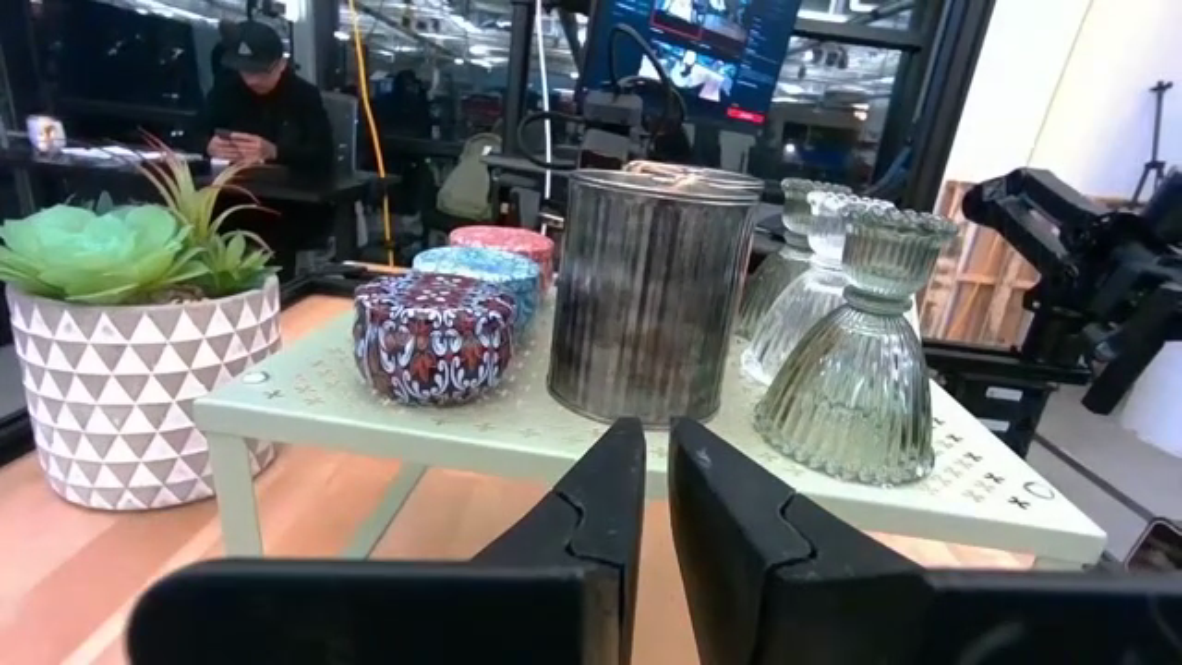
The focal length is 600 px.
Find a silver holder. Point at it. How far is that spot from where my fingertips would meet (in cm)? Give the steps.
Where the fingertips would meet: pixel (651, 442), depth ~ 11.0 cm
Silver holder: pixel (651, 294), depth ~ 20.9 cm
Forward = object depth - fingertip depth = 20.9 - 11.0 = 9.9 cm
Right of the fingertips ~ 0.9 cm
Down from the fingertips ~ -3.4 cm
Total distance = sqrt(forward**2 + right**2 + down**2) = sqrt(9.9**2 + 0.9**2 + (-3.4)**2) = 10.5 cm
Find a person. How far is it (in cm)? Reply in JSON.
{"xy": [268, 111], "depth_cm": 244.3}
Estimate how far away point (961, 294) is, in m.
3.258
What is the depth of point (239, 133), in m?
2.391
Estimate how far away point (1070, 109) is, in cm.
289.7
